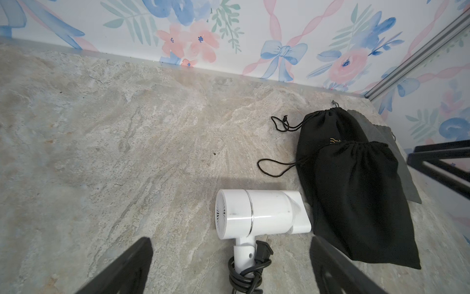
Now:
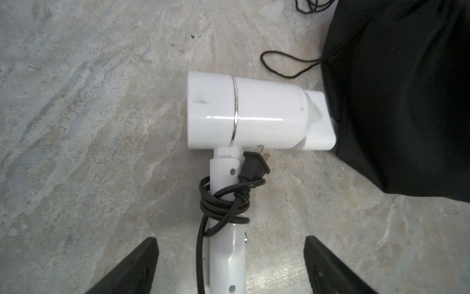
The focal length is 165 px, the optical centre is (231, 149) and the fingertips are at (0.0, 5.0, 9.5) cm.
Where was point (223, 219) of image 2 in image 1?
[248, 292]
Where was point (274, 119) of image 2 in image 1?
[273, 216]
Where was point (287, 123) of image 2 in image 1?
[281, 218]
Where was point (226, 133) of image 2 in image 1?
[246, 229]
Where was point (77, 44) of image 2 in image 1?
[145, 166]
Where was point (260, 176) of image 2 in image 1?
[268, 257]
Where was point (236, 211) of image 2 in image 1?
[255, 286]
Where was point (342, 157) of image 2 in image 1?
[318, 234]
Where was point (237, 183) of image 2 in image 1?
[254, 264]
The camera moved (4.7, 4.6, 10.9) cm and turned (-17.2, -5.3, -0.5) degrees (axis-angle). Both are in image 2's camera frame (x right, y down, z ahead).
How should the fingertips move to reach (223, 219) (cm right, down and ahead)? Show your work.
Match in image 1: (248, 292)
Lens distortion: small
With the camera's turn undone = (248, 292) rotated by (17.2, 5.3, 0.5) degrees = (258, 223)
Disparity in x = 258 - 223 = 35 px
Pixels from centre = 258 - 231 = 27 px
Depth = (focal length × move right - pixels from centre × move ahead) / disparity = (165 × 4.7 - 27 × 10.9) / 35 = (775.5 - 294.3) / 35 = 481.2 / 35 = 13.7 cm
Right of the camera ≈ -0.6 cm
Down from the camera ≈ 5.5 cm
Offset = (right, down, depth) - fingertips = (-0.6, 5.5, 13.7) - (0.0, 5.0, 9.5) = (-0.6, 0.5, 4.2) cm
Between the fingers? no
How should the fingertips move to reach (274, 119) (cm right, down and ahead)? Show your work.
Match in image 1: (273, 216)
Lens distortion: small, but non-square pixels can throw off triangulation
Estimated depth ≈ 14.5 cm
Right of the camera = (x - centre x) × depth / focal length = (274 - 231) × 14.5 / 165 = 3.8 cm
Down from the camera = (y - centre y) × depth / focal length = (119 - 149) × 14.5 / 165 = -2.6 cm
Offset = (right, down, depth) - fingertips = (3.8, -2.6, 14.5) - (0.0, 5.0, 9.5) = (3.8, -7.6, 5.0) cm
Between the fingers? no
